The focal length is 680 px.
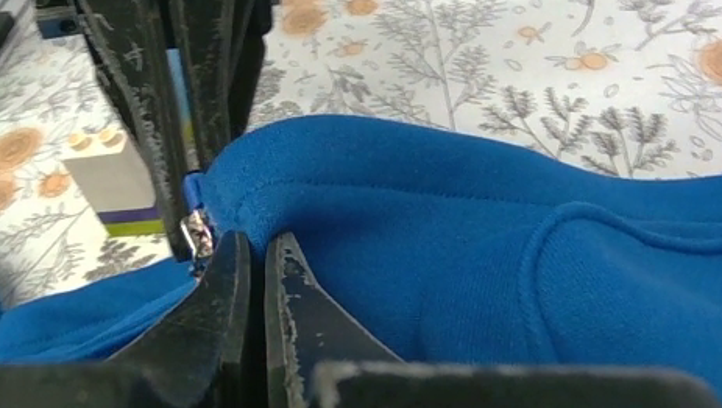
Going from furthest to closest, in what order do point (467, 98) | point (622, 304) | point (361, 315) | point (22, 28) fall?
1. point (22, 28)
2. point (467, 98)
3. point (622, 304)
4. point (361, 315)

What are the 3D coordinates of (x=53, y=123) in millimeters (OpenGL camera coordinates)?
(-197, 51, -408)

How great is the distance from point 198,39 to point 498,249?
95 millimetres

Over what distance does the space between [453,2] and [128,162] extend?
22.8 centimetres

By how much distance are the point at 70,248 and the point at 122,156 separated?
76mm

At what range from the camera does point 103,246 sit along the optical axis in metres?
0.33

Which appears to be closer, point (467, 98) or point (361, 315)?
point (361, 315)

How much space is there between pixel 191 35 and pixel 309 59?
0.25 m

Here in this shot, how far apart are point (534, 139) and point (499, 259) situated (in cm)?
16.1

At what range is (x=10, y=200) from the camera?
0.37 meters

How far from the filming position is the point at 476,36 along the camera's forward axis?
39.1cm

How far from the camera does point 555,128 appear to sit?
335 millimetres

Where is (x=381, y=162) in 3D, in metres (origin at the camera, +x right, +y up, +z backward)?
(0.004, 0.010, -0.165)

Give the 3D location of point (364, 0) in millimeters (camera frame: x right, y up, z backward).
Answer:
(1, 133, -436)

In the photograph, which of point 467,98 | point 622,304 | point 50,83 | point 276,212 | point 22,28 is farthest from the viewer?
point 22,28

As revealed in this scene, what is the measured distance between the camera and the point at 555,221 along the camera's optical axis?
195 mm

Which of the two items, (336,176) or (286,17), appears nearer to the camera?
(336,176)

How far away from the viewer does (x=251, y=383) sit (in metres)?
0.09

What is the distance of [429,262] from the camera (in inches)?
6.91

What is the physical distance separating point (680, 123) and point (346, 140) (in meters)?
0.22

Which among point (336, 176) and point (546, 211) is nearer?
point (336, 176)

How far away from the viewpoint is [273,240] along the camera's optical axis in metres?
0.13

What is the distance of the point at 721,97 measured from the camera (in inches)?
13.06
